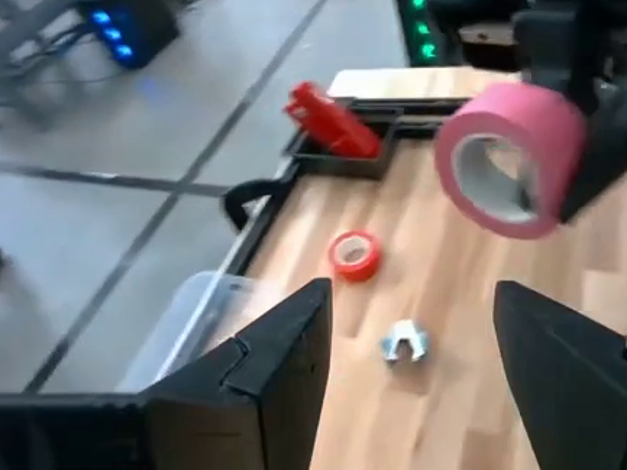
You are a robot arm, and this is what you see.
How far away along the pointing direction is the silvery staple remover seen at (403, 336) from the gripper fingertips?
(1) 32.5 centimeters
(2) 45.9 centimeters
1
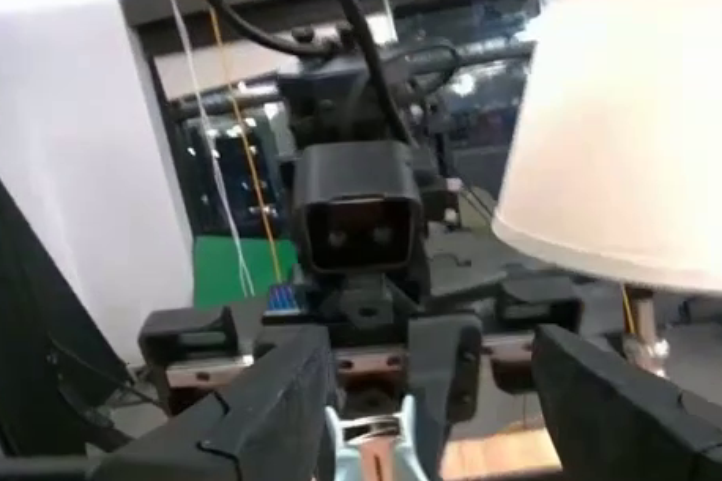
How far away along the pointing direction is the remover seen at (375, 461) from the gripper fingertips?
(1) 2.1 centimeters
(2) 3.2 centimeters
1
